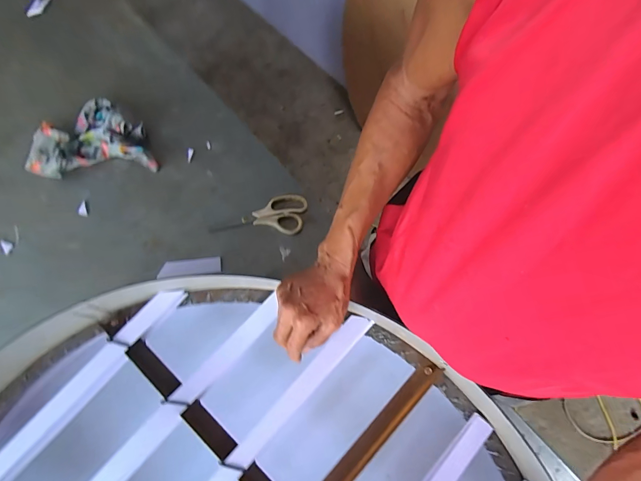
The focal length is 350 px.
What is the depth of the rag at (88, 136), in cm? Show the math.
Endpoints: (25, 169), (156, 160)
Physical span ≈ 26.0 cm
Span in the image = √((156 - 25)² + (169 - 160)²) = 131 px
Depth = focal length · physical span / span in the image = 350 · 26.0 / 131 = 69.5 cm
